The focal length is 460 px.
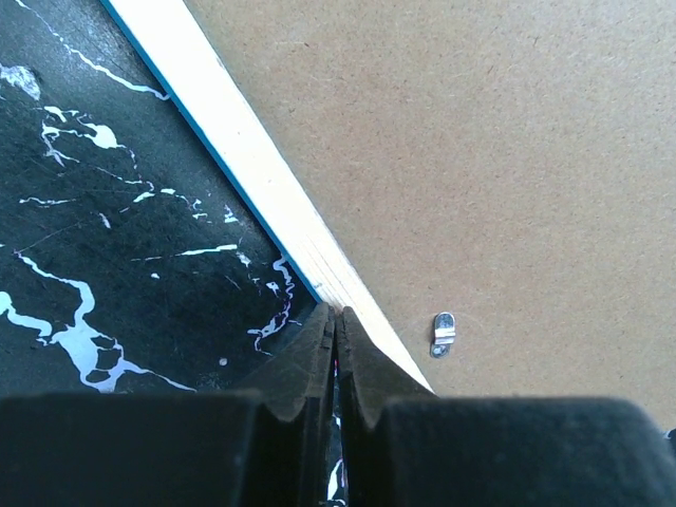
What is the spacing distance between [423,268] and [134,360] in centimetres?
10.6

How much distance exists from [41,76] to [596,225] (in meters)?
0.202

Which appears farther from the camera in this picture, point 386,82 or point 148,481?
point 386,82

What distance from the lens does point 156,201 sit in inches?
5.39

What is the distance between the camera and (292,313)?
0.544ft

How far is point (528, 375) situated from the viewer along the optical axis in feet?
0.709

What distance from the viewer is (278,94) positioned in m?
0.138

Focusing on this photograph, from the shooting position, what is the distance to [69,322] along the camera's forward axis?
0.447 feet

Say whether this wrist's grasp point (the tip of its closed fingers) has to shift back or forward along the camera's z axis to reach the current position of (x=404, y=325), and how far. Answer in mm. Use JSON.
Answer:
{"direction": "forward", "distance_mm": 34}

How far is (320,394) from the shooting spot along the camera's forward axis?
3.35 inches

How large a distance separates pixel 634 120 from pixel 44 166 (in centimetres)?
20.2

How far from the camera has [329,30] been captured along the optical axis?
0.442ft

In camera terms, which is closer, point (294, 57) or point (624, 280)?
point (294, 57)

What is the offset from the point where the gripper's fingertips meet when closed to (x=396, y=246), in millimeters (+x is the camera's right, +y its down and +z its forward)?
(23, -22, 19)

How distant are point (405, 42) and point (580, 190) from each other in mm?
94

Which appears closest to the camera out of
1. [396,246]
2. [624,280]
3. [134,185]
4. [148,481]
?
[148,481]

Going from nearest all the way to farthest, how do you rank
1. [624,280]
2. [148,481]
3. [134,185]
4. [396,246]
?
[148,481] → [134,185] → [396,246] → [624,280]

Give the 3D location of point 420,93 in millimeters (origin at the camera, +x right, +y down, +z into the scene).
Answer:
(27, -52, 149)

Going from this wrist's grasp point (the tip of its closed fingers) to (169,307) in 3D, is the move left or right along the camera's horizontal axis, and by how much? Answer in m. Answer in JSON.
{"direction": "left", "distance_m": 0.053}

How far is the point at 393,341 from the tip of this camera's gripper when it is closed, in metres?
0.038

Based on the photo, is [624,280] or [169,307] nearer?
[169,307]

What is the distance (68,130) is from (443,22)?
0.114 m

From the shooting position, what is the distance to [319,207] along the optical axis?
6.09 inches

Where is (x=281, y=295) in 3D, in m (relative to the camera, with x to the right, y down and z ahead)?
(-0.020, 0.015, 0.162)

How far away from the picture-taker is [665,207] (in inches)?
7.78

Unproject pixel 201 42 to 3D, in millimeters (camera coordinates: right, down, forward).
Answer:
(-37, -57, 125)
